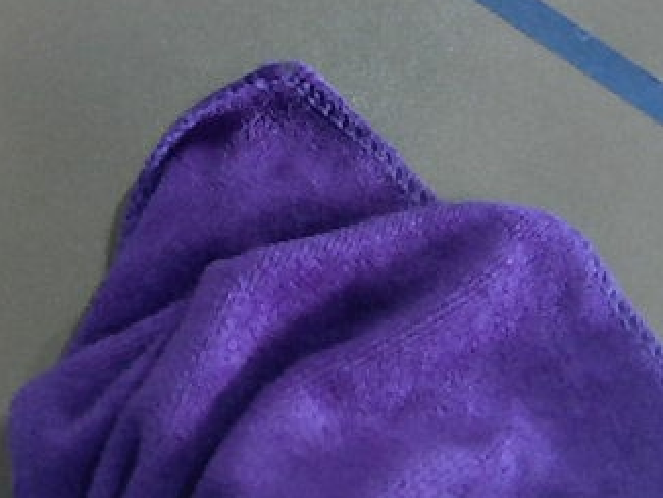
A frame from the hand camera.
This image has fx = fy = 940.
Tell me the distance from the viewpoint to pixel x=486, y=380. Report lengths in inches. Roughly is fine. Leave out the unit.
7
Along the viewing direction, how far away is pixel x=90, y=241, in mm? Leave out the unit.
193
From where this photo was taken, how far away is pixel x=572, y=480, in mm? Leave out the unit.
186
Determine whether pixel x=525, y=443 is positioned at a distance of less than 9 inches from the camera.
yes
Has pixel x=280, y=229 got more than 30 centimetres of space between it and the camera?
no
